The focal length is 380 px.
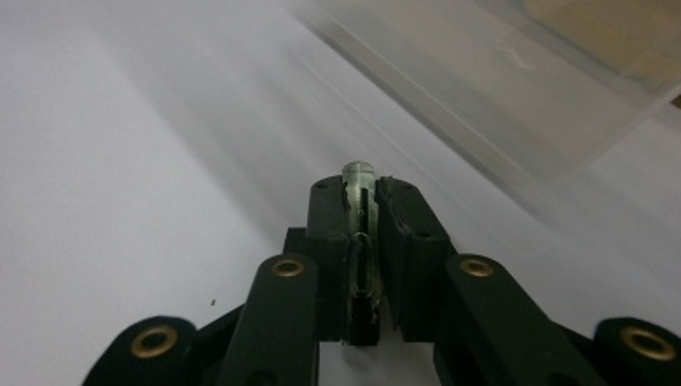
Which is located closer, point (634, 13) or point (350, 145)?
point (350, 145)

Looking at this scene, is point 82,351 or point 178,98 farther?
point 178,98

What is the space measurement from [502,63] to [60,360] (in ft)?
0.57

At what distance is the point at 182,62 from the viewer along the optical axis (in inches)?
5.66

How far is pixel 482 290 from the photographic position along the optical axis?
0.07 m

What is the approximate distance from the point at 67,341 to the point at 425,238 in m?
0.10

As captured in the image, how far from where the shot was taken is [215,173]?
12.2cm

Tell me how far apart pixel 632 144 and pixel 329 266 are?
0.12m

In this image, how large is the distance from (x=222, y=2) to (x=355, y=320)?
0.15 metres

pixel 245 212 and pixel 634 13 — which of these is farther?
pixel 634 13

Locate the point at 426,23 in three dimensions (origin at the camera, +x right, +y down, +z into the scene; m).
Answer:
(0.036, -0.071, 0.159)

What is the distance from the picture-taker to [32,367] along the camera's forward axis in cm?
9.4

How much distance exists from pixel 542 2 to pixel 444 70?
6.4 cm

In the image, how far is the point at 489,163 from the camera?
12.7 centimetres

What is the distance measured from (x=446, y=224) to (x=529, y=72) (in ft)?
0.25

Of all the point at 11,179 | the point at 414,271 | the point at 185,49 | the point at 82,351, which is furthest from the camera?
the point at 185,49

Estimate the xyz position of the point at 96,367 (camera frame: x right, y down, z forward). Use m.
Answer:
(-0.034, 0.024, 0.052)

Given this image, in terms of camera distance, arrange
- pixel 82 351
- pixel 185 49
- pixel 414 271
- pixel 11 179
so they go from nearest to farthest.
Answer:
pixel 414 271 → pixel 82 351 → pixel 11 179 → pixel 185 49

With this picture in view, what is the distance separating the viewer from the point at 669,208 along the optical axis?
122mm

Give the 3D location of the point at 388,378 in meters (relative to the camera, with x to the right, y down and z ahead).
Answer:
(0.012, 0.046, 0.096)

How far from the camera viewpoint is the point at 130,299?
103 mm

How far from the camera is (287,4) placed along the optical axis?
6.37 inches

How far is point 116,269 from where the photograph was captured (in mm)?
106
